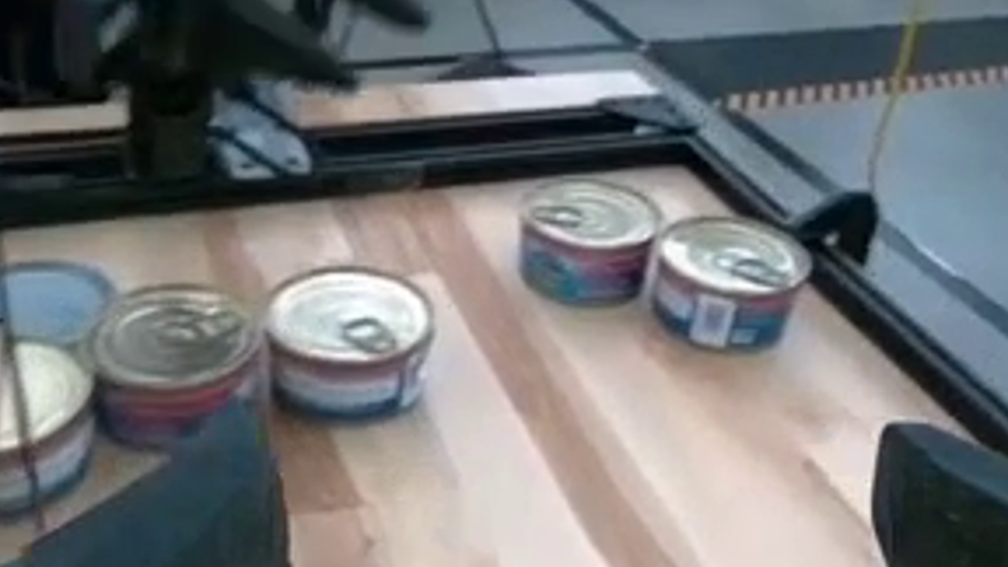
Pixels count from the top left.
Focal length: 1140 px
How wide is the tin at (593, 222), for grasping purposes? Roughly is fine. About 78 millimetres.
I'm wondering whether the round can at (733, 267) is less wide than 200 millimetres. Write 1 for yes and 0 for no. 1
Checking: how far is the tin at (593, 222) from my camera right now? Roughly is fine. About 683 millimetres.
